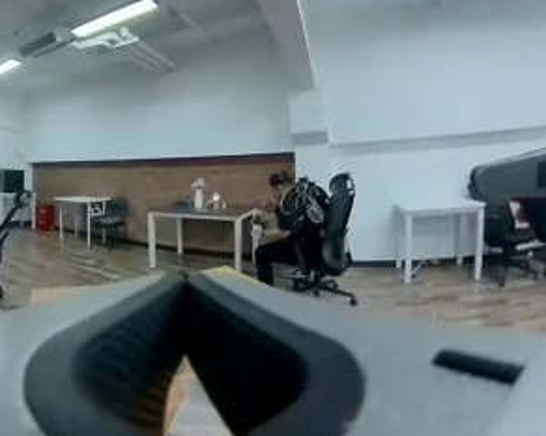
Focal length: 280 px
Looking at this photo, what's the depth of the spot at x=330, y=279?
[A] 1.86 meters
[B] 2.98 meters
-> B
Can you tell me which is farther away, the spot at x=234, y=137 or the spot at x=58, y=191?
[A] the spot at x=234, y=137
[B] the spot at x=58, y=191
-> B
The spot at x=17, y=116 or the spot at x=163, y=30, which one's closer?
[A] the spot at x=17, y=116
[B] the spot at x=163, y=30
-> B
What depth would a depth sensor at the camera report for the spot at x=277, y=279?
[A] 4.50 meters
[B] 2.99 meters
-> B
Would the spot at x=113, y=156 be more than 1.8 meters from the camera in this shot?
[A] No
[B] Yes
-> B
The spot at x=58, y=191 is how far from the spot at x=17, y=116?
[A] 3.92 meters
[B] 8.49 meters
[C] 1.81 meters
[D] 0.83 meters
-> C
Judging from the image, how far is the spot at x=113, y=156 from the spot at x=330, y=279?
[A] 7.38 meters
[B] 3.52 meters
-> B
